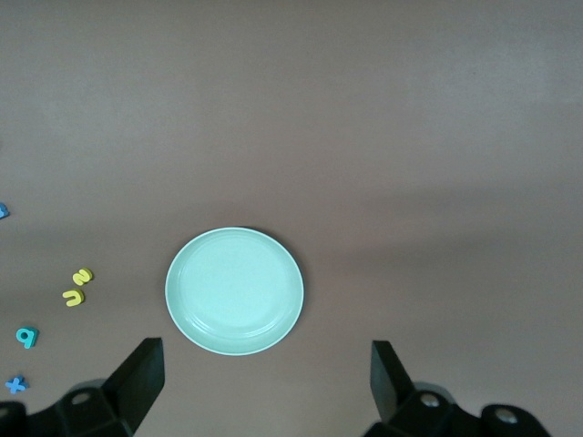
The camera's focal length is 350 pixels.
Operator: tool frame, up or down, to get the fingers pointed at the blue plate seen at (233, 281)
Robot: down
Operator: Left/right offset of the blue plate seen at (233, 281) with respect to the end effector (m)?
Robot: left 0.076
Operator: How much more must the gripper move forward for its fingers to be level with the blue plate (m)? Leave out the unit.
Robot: 0.358
